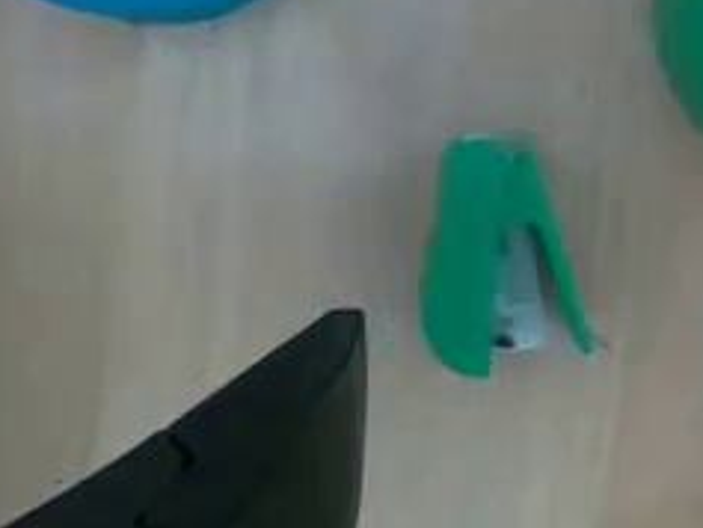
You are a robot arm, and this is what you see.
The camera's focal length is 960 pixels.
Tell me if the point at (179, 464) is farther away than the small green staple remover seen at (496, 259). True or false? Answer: false
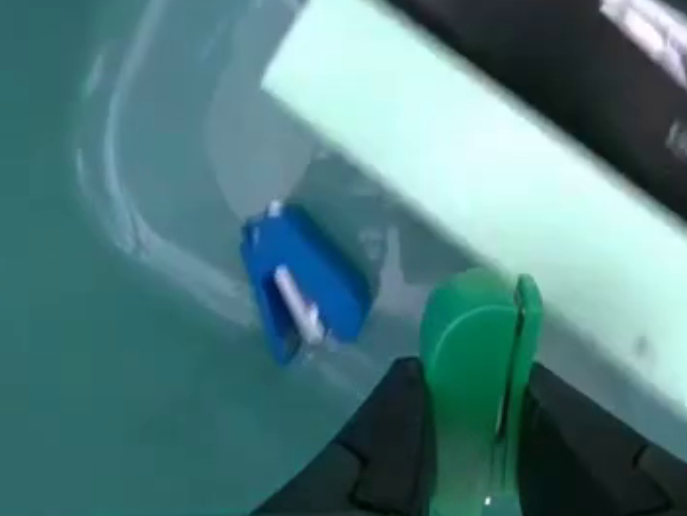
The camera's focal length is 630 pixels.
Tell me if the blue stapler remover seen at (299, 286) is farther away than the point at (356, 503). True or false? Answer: true
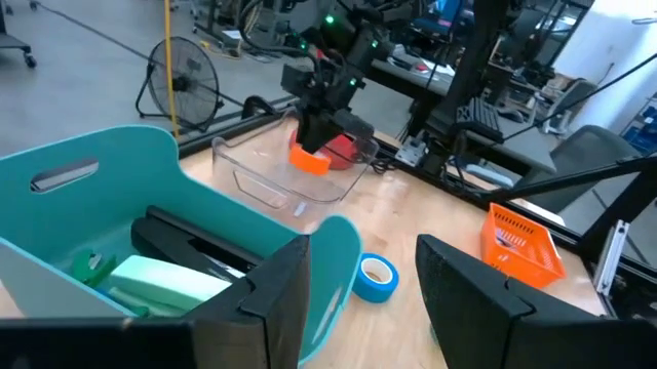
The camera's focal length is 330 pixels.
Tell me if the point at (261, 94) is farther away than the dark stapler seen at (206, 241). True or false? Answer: true
